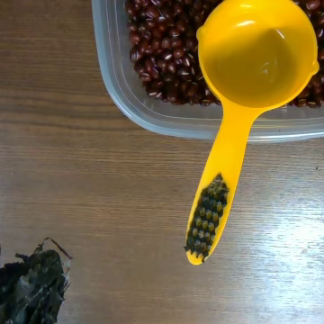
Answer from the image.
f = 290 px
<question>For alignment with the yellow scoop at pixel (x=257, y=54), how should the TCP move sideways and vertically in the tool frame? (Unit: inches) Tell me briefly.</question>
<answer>1.1 inches right and 2.3 inches up.</answer>
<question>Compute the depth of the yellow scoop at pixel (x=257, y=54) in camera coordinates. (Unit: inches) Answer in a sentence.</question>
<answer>It's about 6.4 inches away.</answer>
